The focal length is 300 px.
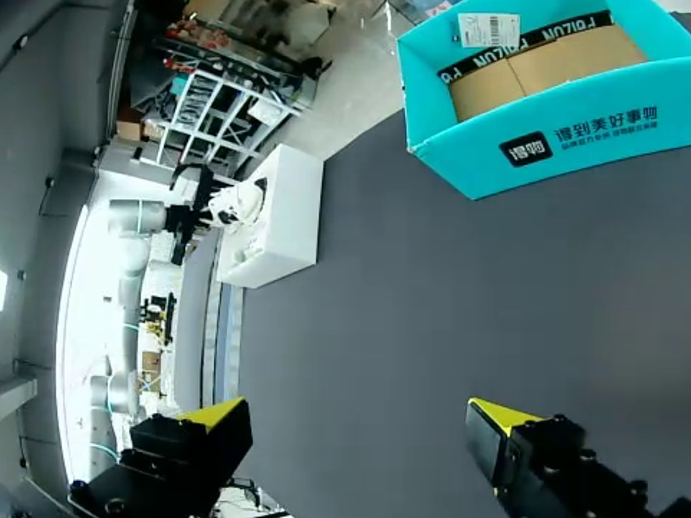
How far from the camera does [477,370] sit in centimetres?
36.1

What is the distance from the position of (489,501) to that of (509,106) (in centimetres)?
48.4

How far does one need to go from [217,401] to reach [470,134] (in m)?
1.379

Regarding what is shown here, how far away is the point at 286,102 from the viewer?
314.1cm

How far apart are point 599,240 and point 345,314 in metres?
0.475

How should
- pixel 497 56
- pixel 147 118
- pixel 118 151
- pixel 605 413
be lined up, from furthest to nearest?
1. pixel 118 151
2. pixel 147 118
3. pixel 497 56
4. pixel 605 413

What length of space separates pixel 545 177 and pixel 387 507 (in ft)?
1.937

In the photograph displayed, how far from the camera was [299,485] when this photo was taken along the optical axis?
0.592m

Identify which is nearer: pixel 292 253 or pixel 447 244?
pixel 447 244

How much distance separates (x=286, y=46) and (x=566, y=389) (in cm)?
534.1

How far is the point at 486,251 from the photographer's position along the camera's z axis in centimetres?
39.7

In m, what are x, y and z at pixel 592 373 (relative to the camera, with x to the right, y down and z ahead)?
(0.283, 0.122, 0.240)

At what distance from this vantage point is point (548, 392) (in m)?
0.276

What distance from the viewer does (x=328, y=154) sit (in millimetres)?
2541

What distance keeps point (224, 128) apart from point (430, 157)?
4.081 m

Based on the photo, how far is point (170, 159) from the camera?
14.474 ft

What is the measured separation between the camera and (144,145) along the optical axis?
4.132 metres

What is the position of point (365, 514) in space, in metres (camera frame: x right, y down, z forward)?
(0.033, 0.481, 0.419)

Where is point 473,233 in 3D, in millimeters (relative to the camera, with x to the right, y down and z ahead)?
(189, -42, 421)

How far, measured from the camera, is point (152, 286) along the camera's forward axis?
3723 mm

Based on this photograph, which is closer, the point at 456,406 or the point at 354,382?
the point at 456,406

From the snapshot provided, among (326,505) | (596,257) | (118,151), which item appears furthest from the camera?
(118,151)

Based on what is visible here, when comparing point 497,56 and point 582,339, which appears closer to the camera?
point 582,339
